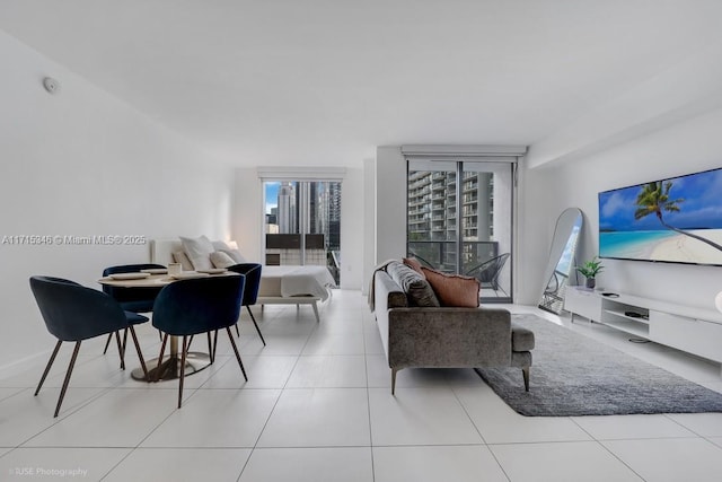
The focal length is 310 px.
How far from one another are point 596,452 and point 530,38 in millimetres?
2626

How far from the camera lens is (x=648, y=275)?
11.1 ft

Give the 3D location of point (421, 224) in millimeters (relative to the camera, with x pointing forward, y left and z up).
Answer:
(5164, -993, 278)

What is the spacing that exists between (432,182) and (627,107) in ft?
8.46

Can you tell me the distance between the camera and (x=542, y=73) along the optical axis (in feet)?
9.05

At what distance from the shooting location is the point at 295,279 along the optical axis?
396 cm

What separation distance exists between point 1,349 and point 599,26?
15.8 feet

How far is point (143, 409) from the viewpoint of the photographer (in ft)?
6.36

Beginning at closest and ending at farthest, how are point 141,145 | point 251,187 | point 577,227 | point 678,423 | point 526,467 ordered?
point 526,467 → point 678,423 → point 141,145 → point 577,227 → point 251,187

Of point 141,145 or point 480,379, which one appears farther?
point 141,145

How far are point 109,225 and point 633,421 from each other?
14.9 feet

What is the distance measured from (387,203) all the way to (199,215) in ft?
9.94

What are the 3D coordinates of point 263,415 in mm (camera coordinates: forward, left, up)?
(1879, 584, -1047)

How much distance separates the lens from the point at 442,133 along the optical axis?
434 centimetres

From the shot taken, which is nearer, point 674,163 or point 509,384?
point 509,384

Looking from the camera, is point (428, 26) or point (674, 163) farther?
point (674, 163)

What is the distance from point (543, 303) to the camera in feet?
15.5

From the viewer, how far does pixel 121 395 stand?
6.90 feet

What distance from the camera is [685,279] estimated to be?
3.00 m

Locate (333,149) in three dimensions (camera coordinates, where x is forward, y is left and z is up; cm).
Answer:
(515, 45, 150)

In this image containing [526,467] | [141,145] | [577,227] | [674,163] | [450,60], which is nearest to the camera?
[526,467]

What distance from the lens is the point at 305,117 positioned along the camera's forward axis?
12.4ft

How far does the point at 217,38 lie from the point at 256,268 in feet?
6.48
